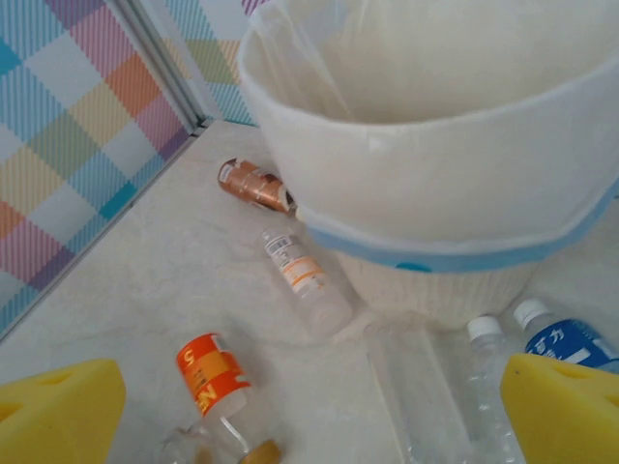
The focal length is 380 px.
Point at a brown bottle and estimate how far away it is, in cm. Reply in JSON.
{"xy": [256, 186], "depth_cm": 55.7}
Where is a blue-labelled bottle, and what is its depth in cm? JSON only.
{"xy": [572, 347], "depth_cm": 31.7}
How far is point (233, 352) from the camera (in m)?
0.466
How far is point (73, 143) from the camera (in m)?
0.665
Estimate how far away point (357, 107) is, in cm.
40.4
